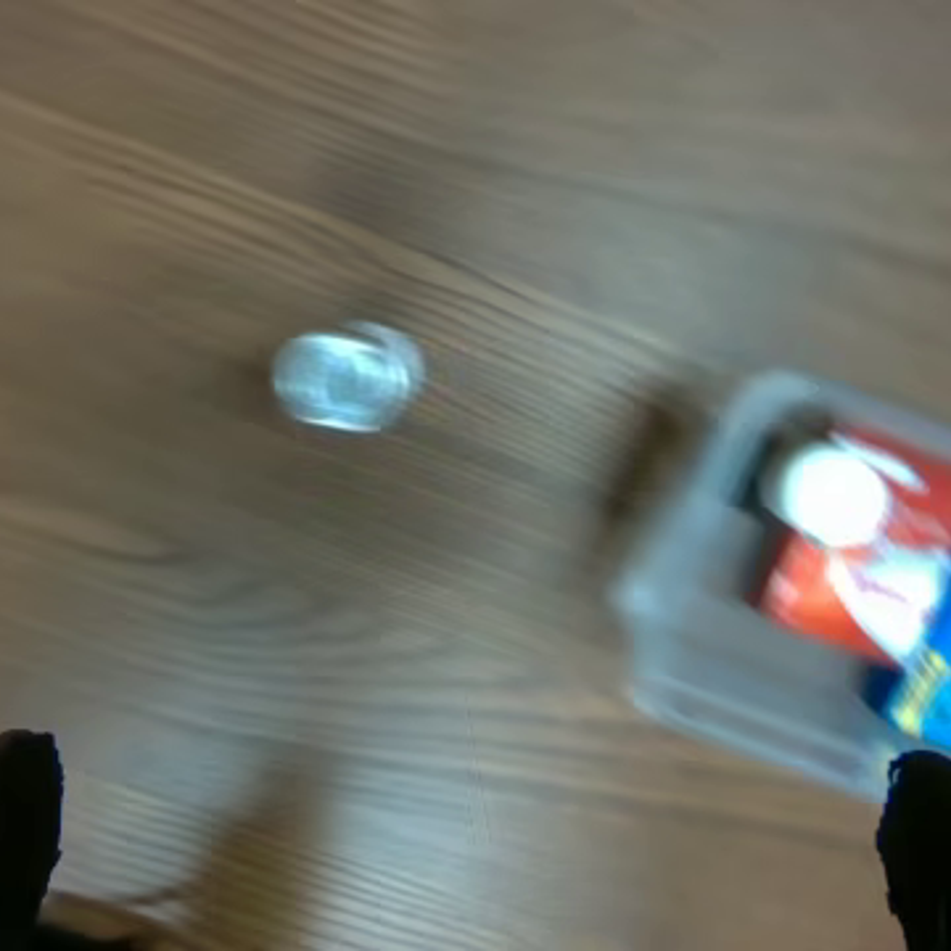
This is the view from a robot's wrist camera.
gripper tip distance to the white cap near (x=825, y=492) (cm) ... 21.6
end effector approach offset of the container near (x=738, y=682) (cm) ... 25.4
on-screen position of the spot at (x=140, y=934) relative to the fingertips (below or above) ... below
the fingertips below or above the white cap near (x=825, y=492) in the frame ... below
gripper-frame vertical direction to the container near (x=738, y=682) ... down
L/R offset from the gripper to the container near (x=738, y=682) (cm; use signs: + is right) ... 12.9
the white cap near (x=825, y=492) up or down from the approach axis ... down
